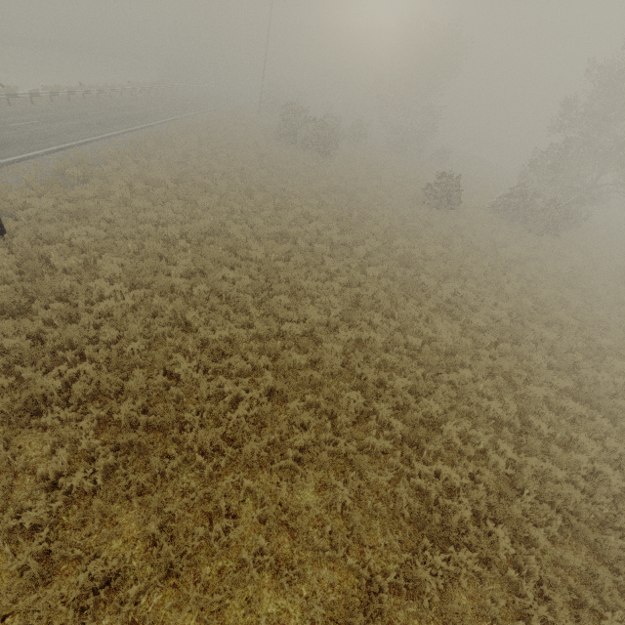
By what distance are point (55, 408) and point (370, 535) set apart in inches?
264

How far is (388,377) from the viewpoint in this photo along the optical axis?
29.3ft

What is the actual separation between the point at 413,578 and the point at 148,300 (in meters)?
9.29

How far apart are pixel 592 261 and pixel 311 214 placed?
1936 cm

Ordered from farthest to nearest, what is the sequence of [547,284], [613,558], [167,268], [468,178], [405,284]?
[468,178]
[547,284]
[405,284]
[167,268]
[613,558]

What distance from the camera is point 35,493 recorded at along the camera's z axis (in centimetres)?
536

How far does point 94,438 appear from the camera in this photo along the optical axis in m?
6.09

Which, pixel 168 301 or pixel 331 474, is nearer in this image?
pixel 331 474

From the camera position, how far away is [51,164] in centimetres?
1581

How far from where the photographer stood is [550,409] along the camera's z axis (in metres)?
9.50

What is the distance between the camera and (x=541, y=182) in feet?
94.1

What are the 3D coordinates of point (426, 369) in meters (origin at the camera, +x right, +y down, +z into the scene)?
(3.49, 1.75, 9.59)

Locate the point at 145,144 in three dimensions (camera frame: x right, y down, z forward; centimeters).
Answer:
(-1125, -1132, 2100)

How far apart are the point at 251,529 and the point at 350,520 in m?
1.82

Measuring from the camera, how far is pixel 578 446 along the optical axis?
333 inches

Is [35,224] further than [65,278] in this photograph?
Yes

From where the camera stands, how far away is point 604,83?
23.3 meters

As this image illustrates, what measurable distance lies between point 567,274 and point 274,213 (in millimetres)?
17148

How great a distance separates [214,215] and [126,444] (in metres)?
11.8

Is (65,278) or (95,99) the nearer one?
(65,278)

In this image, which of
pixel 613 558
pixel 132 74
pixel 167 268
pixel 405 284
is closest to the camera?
pixel 613 558

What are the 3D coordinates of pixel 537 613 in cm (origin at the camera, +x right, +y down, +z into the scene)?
(371, 496, 515)
